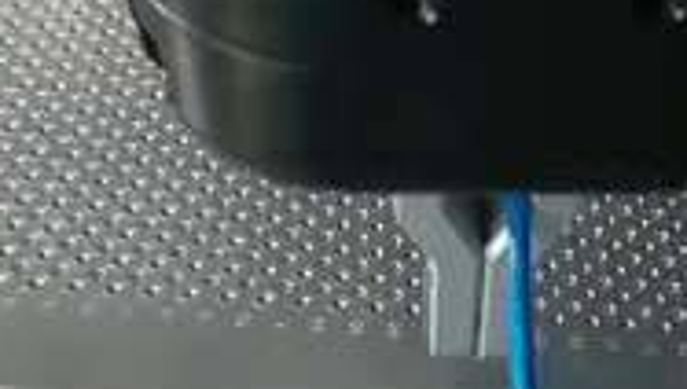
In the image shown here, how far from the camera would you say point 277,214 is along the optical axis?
642 mm

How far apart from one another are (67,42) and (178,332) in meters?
0.253

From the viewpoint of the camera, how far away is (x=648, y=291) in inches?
24.45

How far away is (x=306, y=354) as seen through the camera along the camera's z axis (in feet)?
1.876

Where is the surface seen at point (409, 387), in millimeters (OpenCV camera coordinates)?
(34, 98, 561)

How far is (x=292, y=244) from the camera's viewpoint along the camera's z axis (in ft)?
2.057

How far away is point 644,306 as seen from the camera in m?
0.613

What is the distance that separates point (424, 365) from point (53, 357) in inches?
7.34

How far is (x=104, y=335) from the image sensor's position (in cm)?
57.0

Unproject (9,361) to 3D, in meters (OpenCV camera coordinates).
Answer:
(-0.164, 0.083, 0.555)

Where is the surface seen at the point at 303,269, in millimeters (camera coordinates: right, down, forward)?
(-22, 42, 614)

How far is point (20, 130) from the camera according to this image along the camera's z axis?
0.677 metres

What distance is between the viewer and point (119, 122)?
0.689 meters

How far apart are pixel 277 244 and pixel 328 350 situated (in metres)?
0.080

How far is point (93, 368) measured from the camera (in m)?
0.556

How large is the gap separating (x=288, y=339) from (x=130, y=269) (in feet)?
0.316

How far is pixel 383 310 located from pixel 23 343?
185 millimetres
